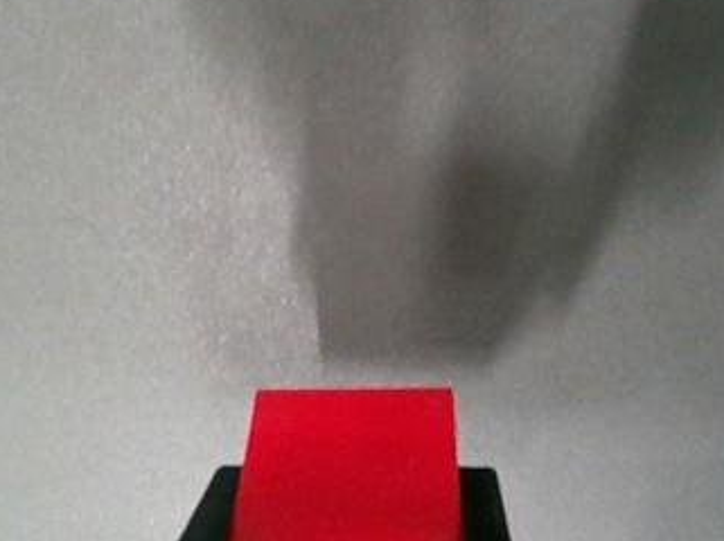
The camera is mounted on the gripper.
If I drew a straight line from pixel [339, 438] to the red cube at [341, 533], how long would it be (metres)? Just the number. 0.017
Give the depth of pixel [339, 438] relative to the camera. In metres, please. Just the number. 0.140
Please tell me the depth of the red cube at [341, 533] as seen from the camera. In metres, please. Just the number. 0.128
What's the range from the camera to pixel [362, 436] (metres)? Just the number. 0.140
is pixel [233, 30] further away than 0.28 metres from cam
Answer yes or no. No.
